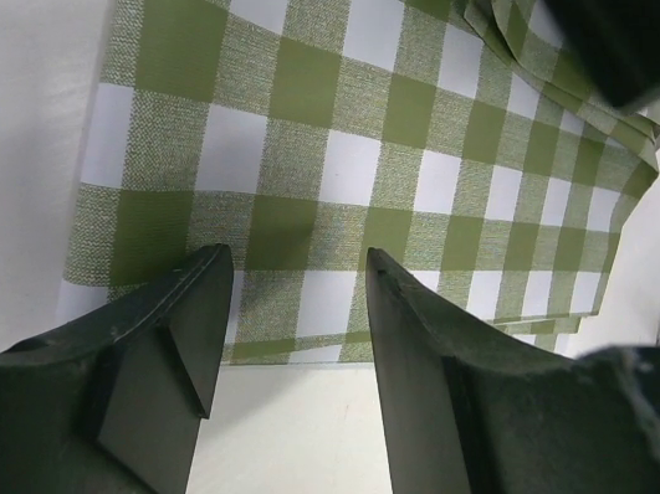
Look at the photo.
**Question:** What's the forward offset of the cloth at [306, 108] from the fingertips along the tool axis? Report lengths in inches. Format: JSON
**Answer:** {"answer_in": 1.4}

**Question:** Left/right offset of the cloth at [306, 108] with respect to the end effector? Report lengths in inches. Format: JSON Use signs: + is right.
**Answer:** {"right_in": 0.2}

